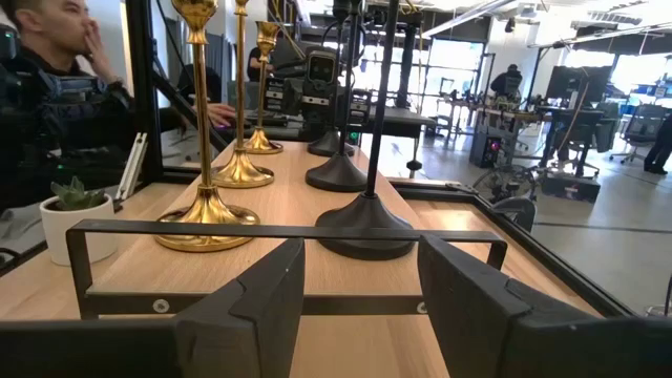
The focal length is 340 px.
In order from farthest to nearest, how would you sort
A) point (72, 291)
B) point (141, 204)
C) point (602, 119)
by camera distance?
point (602, 119) → point (141, 204) → point (72, 291)

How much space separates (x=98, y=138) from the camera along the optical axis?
0.78 meters

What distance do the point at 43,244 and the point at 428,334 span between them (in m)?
0.52

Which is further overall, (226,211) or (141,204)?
(141,204)

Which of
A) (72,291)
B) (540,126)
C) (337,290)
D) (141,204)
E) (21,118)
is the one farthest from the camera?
(540,126)

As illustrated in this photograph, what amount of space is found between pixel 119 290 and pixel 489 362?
0.506 feet

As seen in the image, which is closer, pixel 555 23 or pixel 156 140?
pixel 156 140

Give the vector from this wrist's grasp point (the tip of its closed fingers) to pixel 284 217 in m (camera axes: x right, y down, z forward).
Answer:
(-0.047, 0.001, 0.144)

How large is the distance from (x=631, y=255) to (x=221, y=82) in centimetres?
428.8

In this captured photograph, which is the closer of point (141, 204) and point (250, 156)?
point (250, 156)

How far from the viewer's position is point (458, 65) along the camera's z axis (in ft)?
15.95

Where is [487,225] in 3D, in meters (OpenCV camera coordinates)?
(0.305, 0.066, 0.668)

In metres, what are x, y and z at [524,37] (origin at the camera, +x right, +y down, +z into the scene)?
(2.615, -2.106, 4.596)

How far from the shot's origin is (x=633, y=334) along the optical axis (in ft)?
0.13

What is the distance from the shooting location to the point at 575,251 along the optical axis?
8.328ft

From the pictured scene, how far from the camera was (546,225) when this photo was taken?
3001 mm

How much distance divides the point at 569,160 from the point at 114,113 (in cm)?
487.2

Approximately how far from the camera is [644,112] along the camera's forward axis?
451.5 centimetres

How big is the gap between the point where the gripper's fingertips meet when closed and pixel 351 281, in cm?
7.5

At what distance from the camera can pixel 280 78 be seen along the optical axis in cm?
55.9

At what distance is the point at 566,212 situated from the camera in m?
3.32

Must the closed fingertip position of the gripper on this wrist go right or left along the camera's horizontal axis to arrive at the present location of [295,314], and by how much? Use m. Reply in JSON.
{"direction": "left", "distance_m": 0.020}

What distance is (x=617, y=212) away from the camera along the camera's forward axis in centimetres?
341.4

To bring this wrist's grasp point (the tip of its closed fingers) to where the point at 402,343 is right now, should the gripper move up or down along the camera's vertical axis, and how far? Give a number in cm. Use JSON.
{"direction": "down", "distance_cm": 13.7}

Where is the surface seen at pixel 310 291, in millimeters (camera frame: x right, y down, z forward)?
(-11, 49, 169)

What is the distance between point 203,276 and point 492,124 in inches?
215.73

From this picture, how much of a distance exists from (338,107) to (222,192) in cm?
31.3
